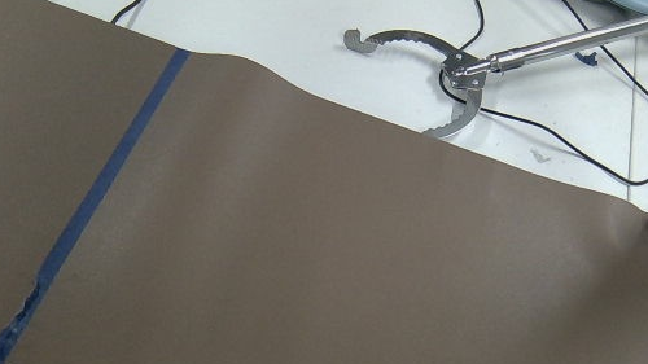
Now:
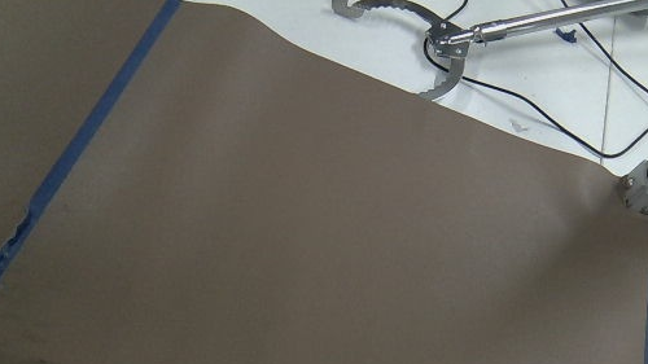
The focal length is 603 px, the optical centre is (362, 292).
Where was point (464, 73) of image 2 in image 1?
[482, 104]
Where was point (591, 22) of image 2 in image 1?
[612, 44]
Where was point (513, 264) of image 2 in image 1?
[541, 315]
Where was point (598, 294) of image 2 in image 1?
[632, 343]
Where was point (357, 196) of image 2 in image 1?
[374, 249]
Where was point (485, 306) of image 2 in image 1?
[512, 361]
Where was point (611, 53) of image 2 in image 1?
[633, 75]
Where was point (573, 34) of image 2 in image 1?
[593, 57]
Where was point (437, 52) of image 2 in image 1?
[453, 84]
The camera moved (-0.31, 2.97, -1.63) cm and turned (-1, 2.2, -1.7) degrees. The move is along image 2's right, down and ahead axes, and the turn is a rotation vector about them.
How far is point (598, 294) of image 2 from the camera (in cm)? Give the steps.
Same point in image 1: (632, 343)
Lens distortion: small
Corrected for the turn = (632, 343) rotated by (1, -2.2, 1.7) degrees = (603, 339)
Shift in y = 339 - 294 = 45 px
Pixels from centre = 339 - 292 = 47 px
Depth = (focal length × move down - pixels from centre × move ahead) / shift = (603 × 2.97 - 47 × (-1.63)) / 45 = (1790.91 - (-76.61)) / 45 = 1867.52 / 45 = 41.5 cm
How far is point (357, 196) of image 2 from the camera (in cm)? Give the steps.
Same point in image 1: (374, 249)
Lens distortion: small
Corrected for the turn = (374, 249) rotated by (1, -2.2, 1.7) degrees = (352, 238)
Shift in y = 238 - 196 = 42 px
Pixels from centre = 238 - 292 = -54 px
Depth = (focal length × move down - pixels from centre × move ahead) / shift = (603 × 2.97 - (-54) × (-1.63)) / 42 = (1790.91 - 88.02) / 42 = 1702.89 / 42 = 40.5 cm
